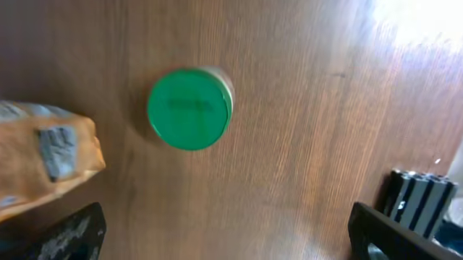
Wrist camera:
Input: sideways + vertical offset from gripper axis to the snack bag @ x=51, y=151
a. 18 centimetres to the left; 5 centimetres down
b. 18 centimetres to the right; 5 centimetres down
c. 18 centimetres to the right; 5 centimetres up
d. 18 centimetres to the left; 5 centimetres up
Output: a
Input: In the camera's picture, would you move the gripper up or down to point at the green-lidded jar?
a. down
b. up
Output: b
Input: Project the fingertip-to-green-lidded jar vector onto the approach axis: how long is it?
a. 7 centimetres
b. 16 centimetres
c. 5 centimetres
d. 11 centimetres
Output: d
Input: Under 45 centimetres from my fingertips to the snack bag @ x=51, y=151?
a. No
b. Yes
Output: b
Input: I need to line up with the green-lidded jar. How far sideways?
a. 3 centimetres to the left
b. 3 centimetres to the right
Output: a
